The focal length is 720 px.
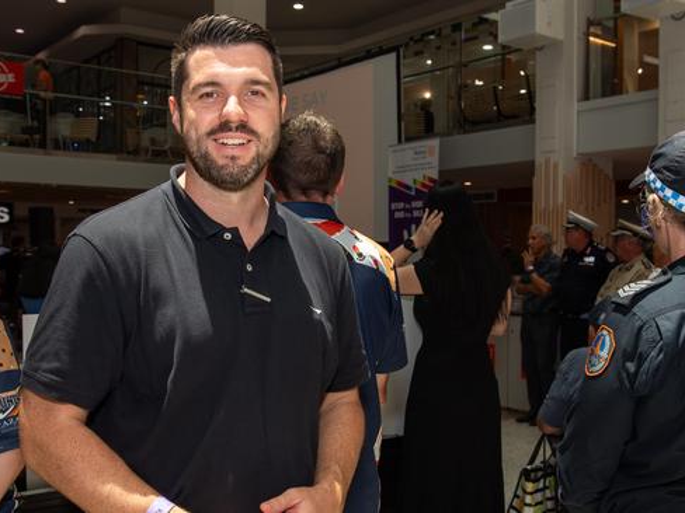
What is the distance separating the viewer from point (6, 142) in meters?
10.9

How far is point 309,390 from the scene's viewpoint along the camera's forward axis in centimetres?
118

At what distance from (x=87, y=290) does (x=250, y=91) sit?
0.41 meters

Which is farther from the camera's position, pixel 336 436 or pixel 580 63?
pixel 580 63

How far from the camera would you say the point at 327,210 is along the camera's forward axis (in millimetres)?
2030

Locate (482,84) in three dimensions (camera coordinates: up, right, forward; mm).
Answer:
(2503, 2033, 10394)

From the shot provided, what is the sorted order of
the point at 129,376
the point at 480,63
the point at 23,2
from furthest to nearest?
the point at 23,2, the point at 480,63, the point at 129,376

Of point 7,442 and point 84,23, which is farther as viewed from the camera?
point 84,23

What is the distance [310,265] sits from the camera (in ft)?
4.14

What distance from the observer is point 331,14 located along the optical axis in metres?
14.4

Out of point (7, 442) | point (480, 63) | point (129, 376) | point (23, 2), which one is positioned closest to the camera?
point (129, 376)

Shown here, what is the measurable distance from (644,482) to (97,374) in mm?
1016

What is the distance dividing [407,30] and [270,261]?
13.4m

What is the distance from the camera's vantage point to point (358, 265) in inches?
78.3

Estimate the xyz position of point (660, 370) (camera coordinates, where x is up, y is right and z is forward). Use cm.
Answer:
(-21, 58, 128)

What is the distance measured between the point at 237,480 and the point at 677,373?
0.80 meters

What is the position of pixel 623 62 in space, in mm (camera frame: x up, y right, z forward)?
(2408, 3484, 8756)

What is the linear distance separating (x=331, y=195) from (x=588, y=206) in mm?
7484

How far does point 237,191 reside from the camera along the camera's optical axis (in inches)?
46.0

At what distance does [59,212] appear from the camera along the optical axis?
1789 centimetres

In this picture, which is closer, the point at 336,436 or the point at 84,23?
the point at 336,436

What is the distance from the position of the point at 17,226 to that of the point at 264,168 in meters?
19.8

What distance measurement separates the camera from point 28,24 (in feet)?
48.5
